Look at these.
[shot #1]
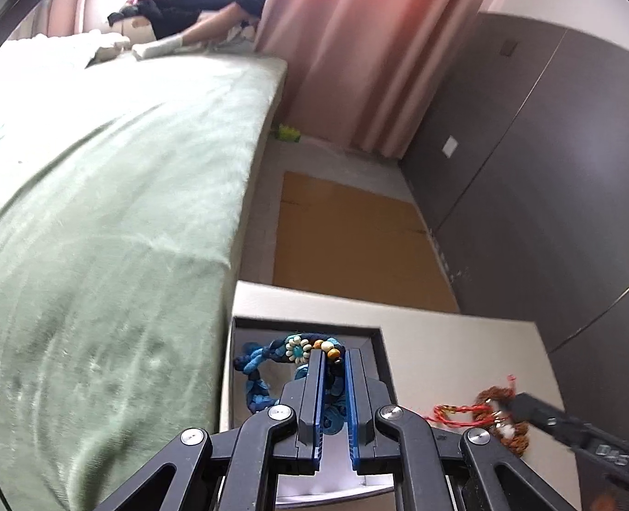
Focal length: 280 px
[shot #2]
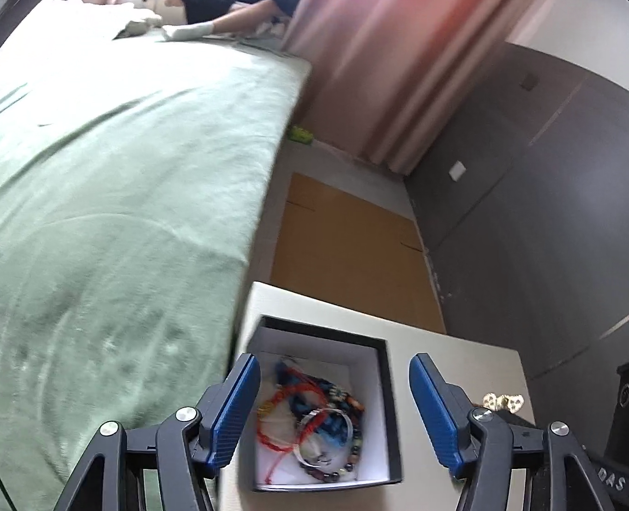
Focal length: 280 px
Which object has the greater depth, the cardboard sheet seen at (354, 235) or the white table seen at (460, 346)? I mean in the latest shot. cardboard sheet
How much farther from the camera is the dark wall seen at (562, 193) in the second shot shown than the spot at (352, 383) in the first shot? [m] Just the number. 0.544
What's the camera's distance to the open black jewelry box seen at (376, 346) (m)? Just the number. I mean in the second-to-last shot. 0.188
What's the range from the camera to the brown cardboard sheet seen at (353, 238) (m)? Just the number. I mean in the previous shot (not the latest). 1.064
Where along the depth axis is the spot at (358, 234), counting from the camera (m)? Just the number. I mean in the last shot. 1.157
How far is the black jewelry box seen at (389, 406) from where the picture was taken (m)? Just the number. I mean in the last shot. 0.181
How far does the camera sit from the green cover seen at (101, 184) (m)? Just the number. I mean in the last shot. 0.267
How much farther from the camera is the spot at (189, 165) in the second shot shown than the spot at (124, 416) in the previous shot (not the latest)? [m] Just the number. 0.208
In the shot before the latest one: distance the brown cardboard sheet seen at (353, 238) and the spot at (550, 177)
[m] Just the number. 0.743
